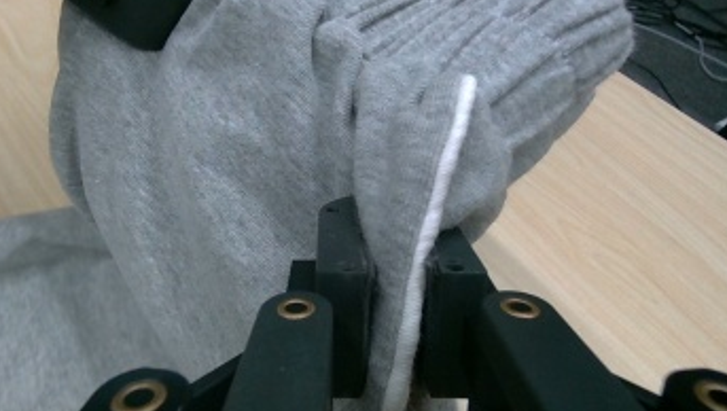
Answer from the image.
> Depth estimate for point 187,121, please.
roughly 12.0 centimetres
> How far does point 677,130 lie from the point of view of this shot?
roughly 34.1 centimetres
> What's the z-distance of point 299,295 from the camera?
roughly 7.3 centimetres
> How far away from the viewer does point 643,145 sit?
roughly 32.5 centimetres
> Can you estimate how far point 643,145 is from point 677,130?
roughly 3.9 centimetres
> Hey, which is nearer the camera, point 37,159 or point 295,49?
point 295,49
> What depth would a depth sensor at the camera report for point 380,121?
roughly 9.4 centimetres
